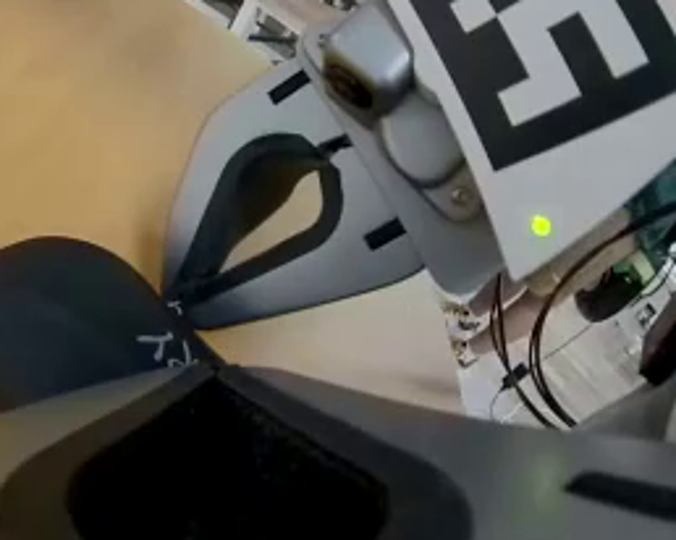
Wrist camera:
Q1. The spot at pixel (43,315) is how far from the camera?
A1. 3.9 inches

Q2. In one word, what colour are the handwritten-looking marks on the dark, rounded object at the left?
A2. White

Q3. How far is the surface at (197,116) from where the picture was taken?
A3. 12.3 inches

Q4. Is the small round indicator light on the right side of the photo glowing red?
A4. No, the indicator light is glowing yellow-green.

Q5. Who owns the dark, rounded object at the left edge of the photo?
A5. The photo does not show who owns that object, so this cannot be determined.

